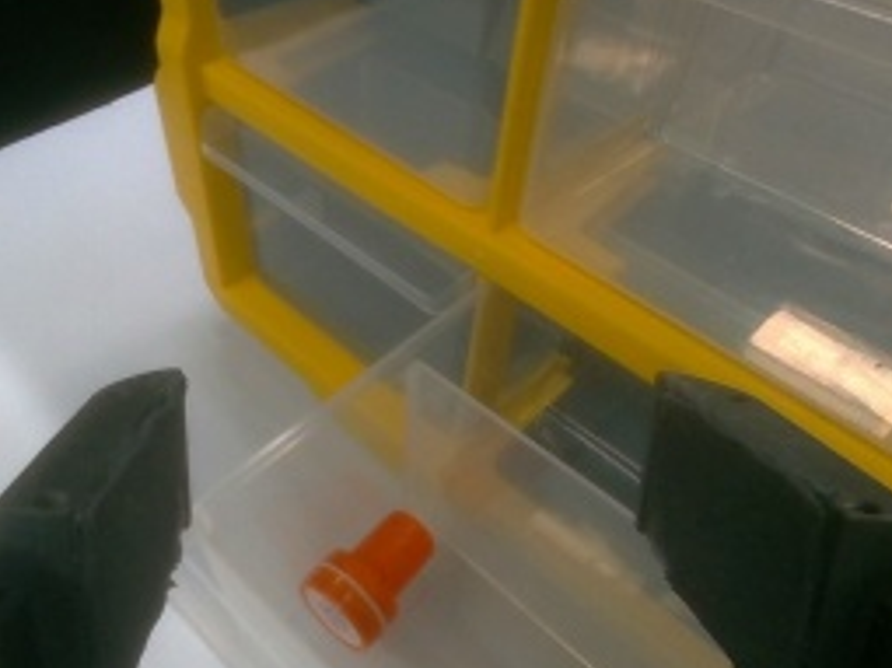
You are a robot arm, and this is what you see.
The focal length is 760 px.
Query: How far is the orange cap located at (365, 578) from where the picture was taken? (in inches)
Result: 8.1
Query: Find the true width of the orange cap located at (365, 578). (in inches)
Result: 0.9
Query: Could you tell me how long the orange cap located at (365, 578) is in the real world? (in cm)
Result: 3.8
